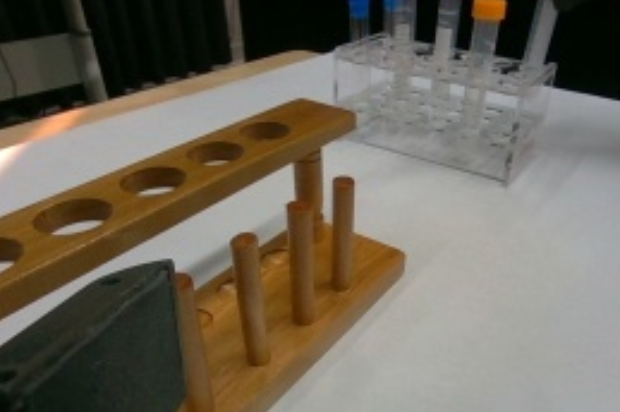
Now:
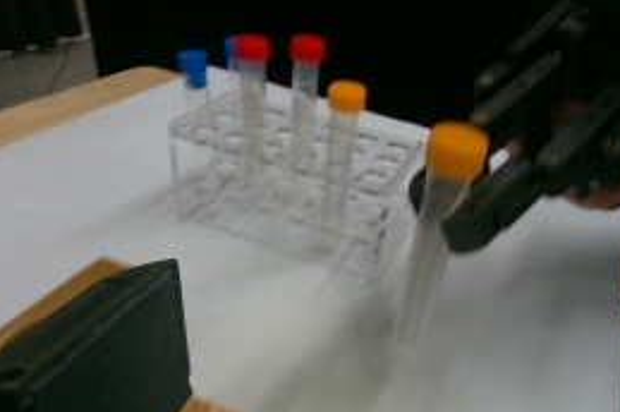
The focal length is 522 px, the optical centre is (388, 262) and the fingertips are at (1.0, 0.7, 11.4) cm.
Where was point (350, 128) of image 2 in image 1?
[491, 34]
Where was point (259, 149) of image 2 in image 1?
[409, 68]
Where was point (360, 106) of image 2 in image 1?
[500, 13]
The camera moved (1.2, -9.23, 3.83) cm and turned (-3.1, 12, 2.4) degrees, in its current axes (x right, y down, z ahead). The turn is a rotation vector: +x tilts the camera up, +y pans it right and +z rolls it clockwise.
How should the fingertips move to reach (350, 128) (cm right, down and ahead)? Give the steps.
In image 1: (491, 34)
Lens distortion: small
Without the rotation = (491, 34) rotated by (3.1, -12, -2.4) degrees = (371, 2)
Shift in y = 2 − 128 = -126 px
Pixels from centre = 2 − 262 = -260 px
Depth = (focal length × move down − pixels from centre × move ahead) ÷ shift = (522 × (-9.23) − (-260) × 3.83) ÷ (-126) = (-4818.06 − (-995.8)) ÷ (-126) = -3822.26 ÷ (-126) = 30.3 cm
Right of the camera = (x − centre x) × depth ÷ focal length = (350 − 388) × 30.3 ÷ 522 = -2.2 cm
Down from the camera = (y − centre y) × depth ÷ focal length = (128 − 262) × 30.3 ÷ 522 = -7.8 cm
From the fingertips = (right, down, depth) − fingertips = (-2.2, -7.8, 30.3) − (1.0, 0.7, 11.4) = (-3.2, -8.5, 18.9) cm
Would closing now pinch that exact spot? no
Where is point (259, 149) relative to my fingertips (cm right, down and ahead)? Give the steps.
In image 1: (409, 68)
Lens distortion: small
Without the rotation = (409, 68) rotated by (3.1, -12, -2.4) degrees = (289, 33)
Shift in y = 33 − 149 = -116 px
Pixels from centre = 33 − 262 = -229 px
Depth = (focal length × move down − pixels from centre × move ahead) ÷ shift = (522 × (-9.23) − (-229) × 3.83) ÷ (-116) = (-4818.06 − (-877.07)) ÷ (-116) = -3940.99 ÷ (-116) = 34.0 cm
Right of the camera = (x − centre x) × depth ÷ focal length = (259 − 388) × 34.0 ÷ 522 = -8.4 cm
Down from the camera = (y − centre y) × depth ÷ focal length = (149 − 262) × 34.0 ÷ 522 = -7.4 cm
From the fingertips = (right, down, depth) − fingertips = (-8.4, -7.4, 34.0) − (1.0, 0.7, 11.4) = (-9.4, -8.1, 22.6) cm
Would closing now pinch that exact spot? no
